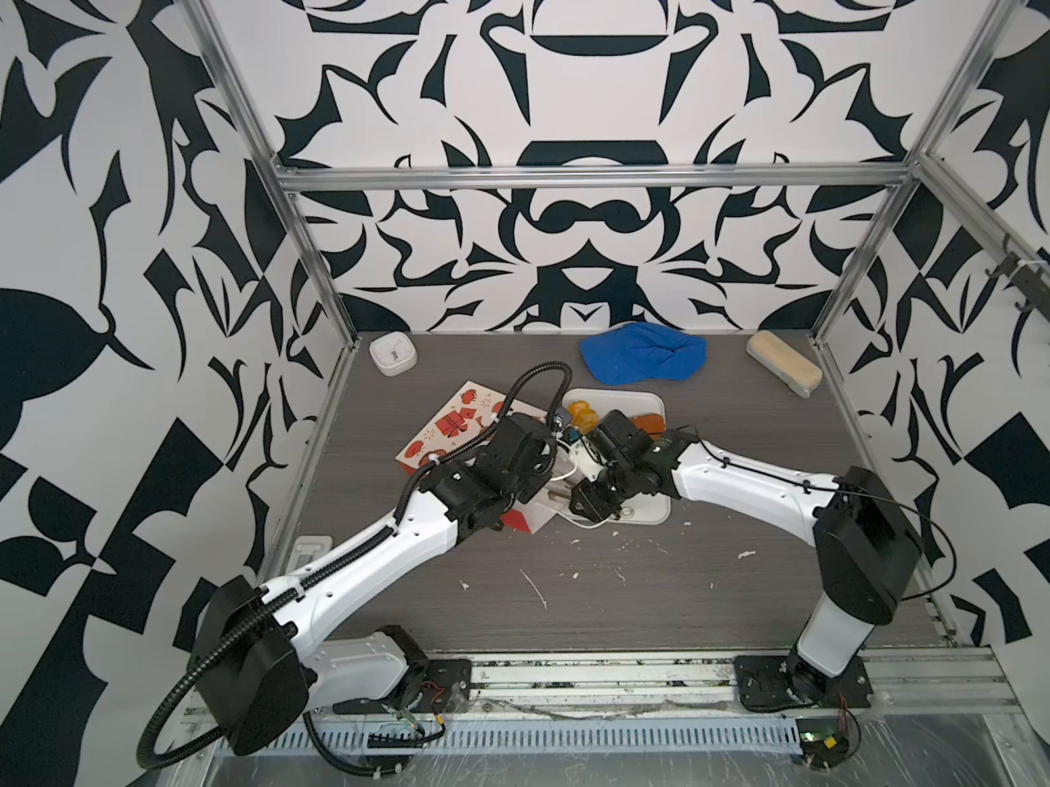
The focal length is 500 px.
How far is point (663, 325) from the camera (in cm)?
126.6
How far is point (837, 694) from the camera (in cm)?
68.8
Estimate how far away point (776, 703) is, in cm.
73.1
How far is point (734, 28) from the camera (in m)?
0.779
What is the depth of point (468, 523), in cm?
54.9
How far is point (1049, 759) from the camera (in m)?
0.696
